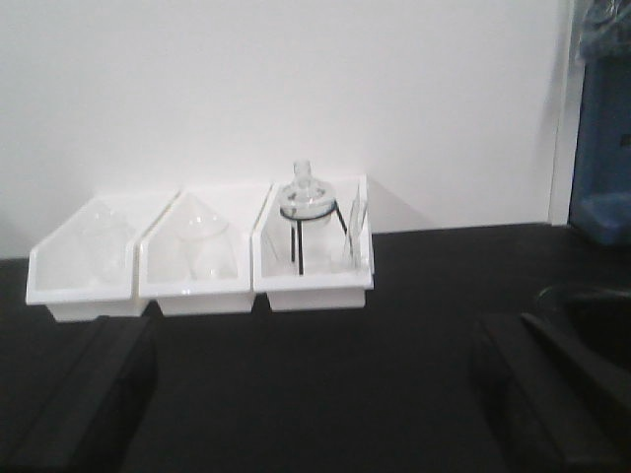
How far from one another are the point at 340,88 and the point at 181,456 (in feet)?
1.730

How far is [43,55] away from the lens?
0.745 m

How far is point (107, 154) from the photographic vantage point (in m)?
0.813

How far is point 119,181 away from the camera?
2.745 feet

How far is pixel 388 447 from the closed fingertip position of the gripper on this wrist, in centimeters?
40.2

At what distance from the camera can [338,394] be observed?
0.534 meters

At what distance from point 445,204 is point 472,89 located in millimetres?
191

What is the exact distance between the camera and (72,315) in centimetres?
70.8

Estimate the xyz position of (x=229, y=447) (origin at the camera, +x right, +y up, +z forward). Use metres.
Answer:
(-0.085, -0.228, 0.491)

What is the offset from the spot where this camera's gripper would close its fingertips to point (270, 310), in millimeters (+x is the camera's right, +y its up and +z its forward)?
(-61, -96, 557)

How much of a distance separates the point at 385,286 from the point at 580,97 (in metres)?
0.384

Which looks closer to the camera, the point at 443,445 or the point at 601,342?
the point at 443,445

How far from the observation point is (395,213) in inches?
32.48

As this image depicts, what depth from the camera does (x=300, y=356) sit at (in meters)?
0.592

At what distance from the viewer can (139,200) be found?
2.733 ft

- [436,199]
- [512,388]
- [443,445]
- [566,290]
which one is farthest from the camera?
[436,199]

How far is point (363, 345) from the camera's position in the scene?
59.6 cm

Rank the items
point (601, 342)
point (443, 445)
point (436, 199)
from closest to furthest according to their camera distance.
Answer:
1. point (443, 445)
2. point (601, 342)
3. point (436, 199)

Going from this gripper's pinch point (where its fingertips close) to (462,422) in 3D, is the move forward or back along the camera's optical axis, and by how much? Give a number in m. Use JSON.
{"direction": "forward", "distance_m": 0.364}

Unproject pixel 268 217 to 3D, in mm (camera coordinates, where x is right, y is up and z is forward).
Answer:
(-66, 5, 703)

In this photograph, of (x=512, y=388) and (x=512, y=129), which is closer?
(x=512, y=388)

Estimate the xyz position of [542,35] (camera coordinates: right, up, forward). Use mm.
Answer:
(315, 256, 678)

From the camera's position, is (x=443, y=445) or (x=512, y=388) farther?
(x=443, y=445)

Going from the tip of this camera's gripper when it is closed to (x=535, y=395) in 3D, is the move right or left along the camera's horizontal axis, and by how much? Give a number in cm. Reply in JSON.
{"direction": "right", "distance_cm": 4.9}

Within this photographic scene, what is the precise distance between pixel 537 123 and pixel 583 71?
0.090 meters

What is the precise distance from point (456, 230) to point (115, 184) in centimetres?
58.4

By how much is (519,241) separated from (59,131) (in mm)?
755
